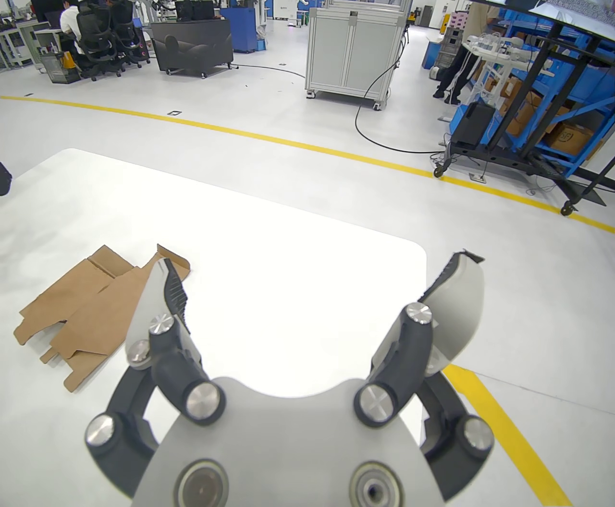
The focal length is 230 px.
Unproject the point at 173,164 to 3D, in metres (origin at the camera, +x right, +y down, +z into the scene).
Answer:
(-0.944, -0.675, 1.793)

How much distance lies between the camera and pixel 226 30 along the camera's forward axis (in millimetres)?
3411

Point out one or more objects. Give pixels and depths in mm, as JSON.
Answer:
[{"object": "carton", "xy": [87, 313], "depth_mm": 324}]

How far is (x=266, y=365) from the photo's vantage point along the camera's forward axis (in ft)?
1.03

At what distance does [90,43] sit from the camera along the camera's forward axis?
2.95m

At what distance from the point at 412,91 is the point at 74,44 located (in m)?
5.02

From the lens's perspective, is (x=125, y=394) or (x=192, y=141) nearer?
(x=125, y=394)

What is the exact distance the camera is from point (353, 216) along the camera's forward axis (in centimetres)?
144.1

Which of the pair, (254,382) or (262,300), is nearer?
(254,382)

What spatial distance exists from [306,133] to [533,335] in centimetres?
219.4

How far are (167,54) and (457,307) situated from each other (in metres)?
4.67

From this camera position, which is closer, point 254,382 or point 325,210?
point 254,382

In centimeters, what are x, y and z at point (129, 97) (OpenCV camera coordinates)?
(-205.0, -194.4, 278.4)

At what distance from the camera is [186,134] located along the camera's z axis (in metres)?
2.13

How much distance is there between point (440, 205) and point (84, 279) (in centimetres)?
182.7

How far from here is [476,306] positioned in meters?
0.07

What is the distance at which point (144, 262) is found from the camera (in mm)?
411

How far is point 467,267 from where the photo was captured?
82mm
